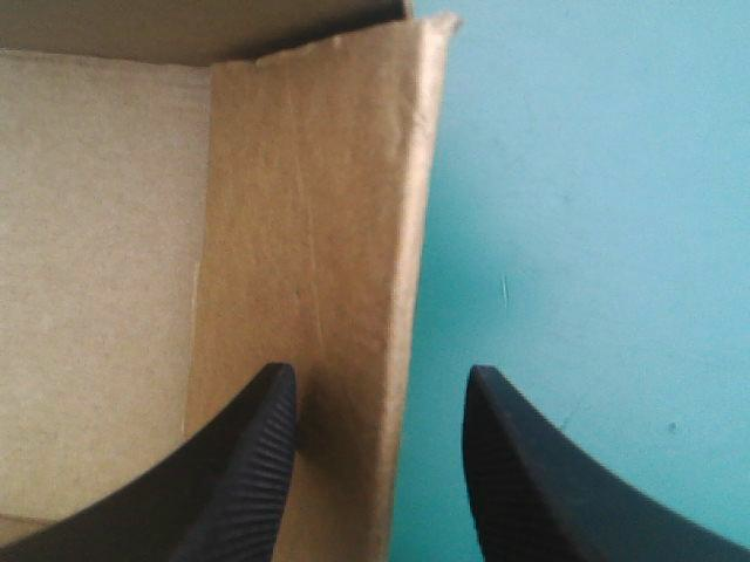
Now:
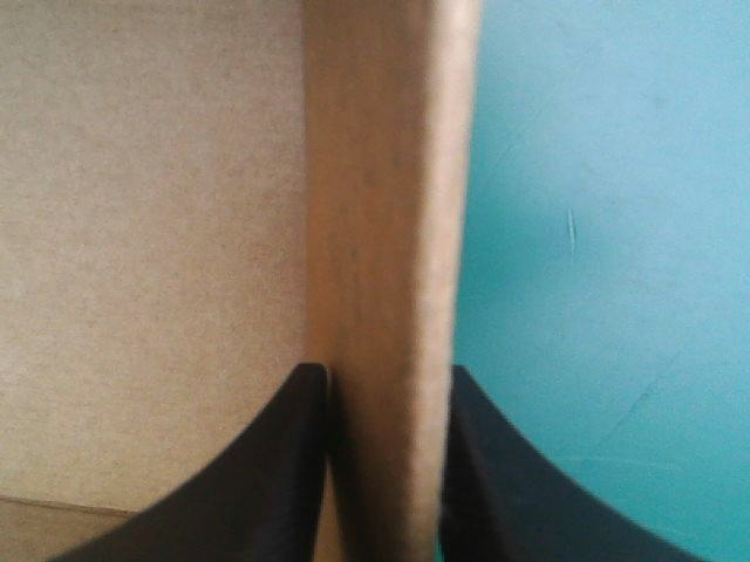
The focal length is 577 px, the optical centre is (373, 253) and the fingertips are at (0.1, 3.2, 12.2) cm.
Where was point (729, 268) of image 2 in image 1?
[623, 325]
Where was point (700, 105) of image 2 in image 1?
[599, 205]
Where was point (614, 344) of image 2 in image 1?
[538, 383]
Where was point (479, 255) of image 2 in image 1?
[429, 309]
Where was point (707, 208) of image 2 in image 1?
[606, 280]
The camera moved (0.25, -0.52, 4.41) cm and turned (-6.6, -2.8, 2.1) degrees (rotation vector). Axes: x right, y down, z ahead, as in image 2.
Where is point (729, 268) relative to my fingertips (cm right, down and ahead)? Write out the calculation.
Same point in image 1: (623, 325)
Lens distortion: small
Without the rotation = (623, 325) rotated by (6.6, 2.8, -2.1) degrees = (657, 249)
Shift in x = 657 − 729 = -72 px
Pixels from centre = 657 − 373 = 284 px
Depth = (focal length × move right − pixels from centre × move ahead) ÷ shift = (577 × 0.25 − 284 × 4.41) ÷ (-72) = (144.25 − 1252.44) ÷ (-72) = -1108.19 ÷ (-72) = 15.4 cm
Right of the camera = (x − centre x) × depth ÷ focal length = (729 − 373) × 15.4 ÷ 577 = 9.5 cm
Down from the camera = (y − centre y) × depth ÷ focal length = (268 − 253) × 15.4 ÷ 577 = 0.4 cm
Offset = (right, down, depth) − fingertips = (9.5, 0.4, 15.4) − (0.1, 3.2, 12.2) = (9.4, -2.8, 3.2) cm
Would the fingertips close on that exact spot? no
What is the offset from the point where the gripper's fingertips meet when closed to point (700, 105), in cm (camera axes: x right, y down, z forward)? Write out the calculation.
Same point in image 1: (599, 205)
Lens distortion: small
Without the rotation = (599, 205) rotated by (6.6, 2.8, -2.1) degrees = (633, 126)
Shift in x = 633 − 700 = -67 px
Pixels from centre = 633 − 373 = 260 px
Depth = (focal length × move right − pixels from centre × move ahead) ÷ shift = (577 × 0.25 − 260 × 4.41) ÷ (-67) = (144.25 − 1146.6) ÷ (-67) = -1002.35 ÷ (-67) = 15.0 cm
Right of the camera ≈ 8.3 cm
Down from the camera ≈ -3.8 cm
Offset = (right, down, depth) − fingertips = (8.3, -3.8, 15.0) − (0.1, 3.2, 12.2) = (8.2, -7.0, 2.8) cm
Would the fingertips close on that exact spot? no
